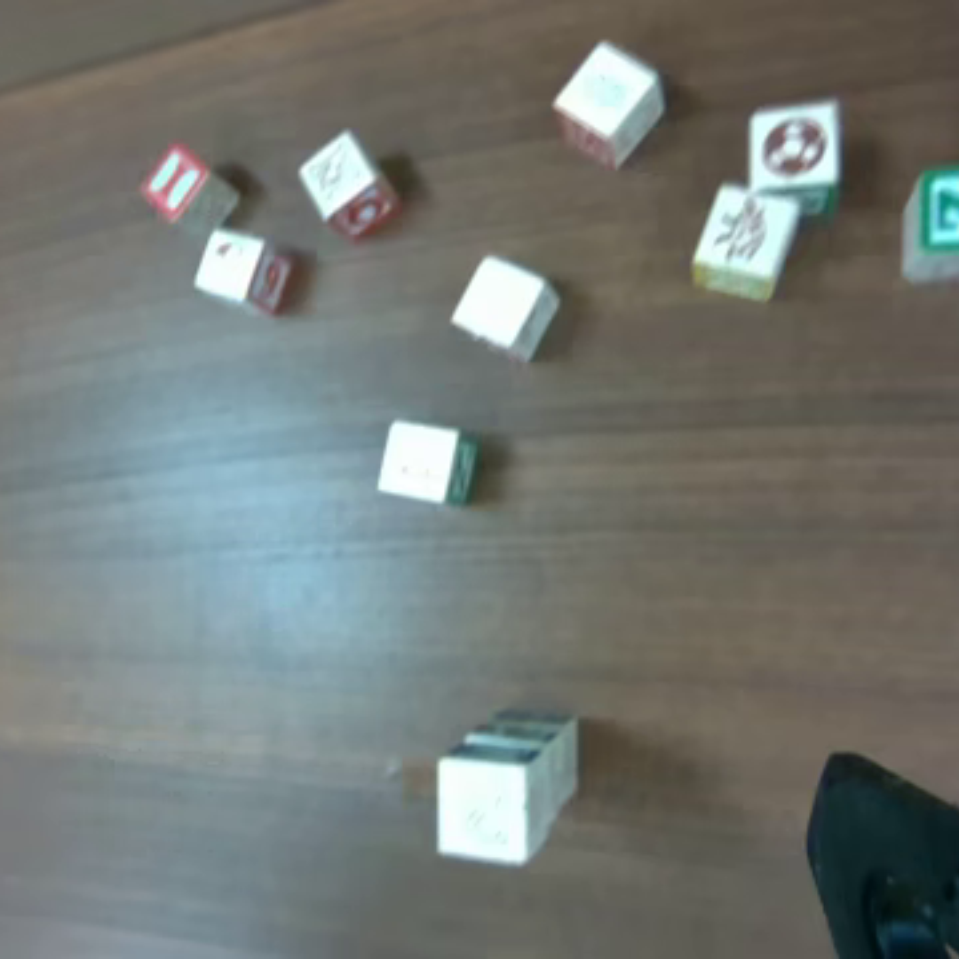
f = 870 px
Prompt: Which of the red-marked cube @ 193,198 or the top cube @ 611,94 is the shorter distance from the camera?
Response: top cube

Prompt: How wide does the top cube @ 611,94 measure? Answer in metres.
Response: 0.039

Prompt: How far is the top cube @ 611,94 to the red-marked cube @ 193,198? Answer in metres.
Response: 0.200

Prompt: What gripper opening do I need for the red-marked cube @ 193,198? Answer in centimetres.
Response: 4.0

